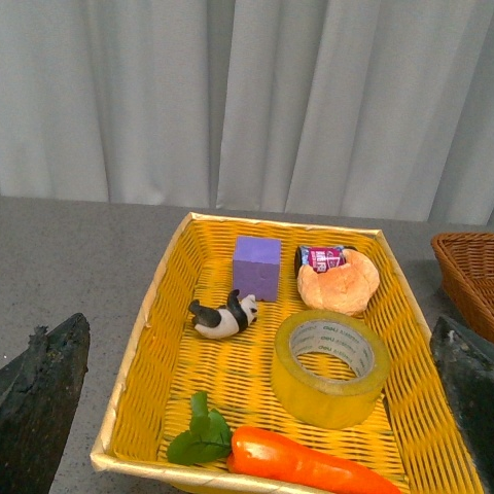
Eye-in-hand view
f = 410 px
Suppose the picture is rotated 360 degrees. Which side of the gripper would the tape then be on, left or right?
right
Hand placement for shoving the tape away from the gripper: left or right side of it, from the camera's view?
left
